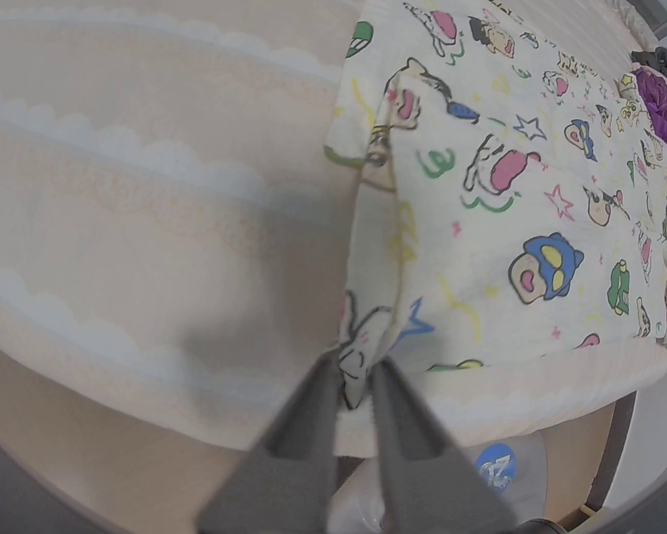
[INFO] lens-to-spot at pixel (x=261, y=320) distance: 10.2 centimetres
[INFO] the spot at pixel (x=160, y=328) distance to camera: 9.4 centimetres
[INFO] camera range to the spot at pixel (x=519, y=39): 16.1 centimetres
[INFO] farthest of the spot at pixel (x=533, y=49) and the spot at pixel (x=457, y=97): the spot at pixel (x=533, y=49)
